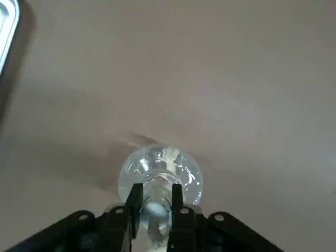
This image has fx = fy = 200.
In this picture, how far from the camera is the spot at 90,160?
Depth: 22.4 cm.

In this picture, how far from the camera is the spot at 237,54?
Depth: 23.9 cm.

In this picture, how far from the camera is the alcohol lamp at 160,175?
Depth: 16.8 cm.

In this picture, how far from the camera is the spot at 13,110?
Depth: 20.4 cm.

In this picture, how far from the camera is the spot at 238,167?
Depth: 25.6 cm.

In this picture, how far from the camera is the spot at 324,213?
Depth: 28.8 cm.

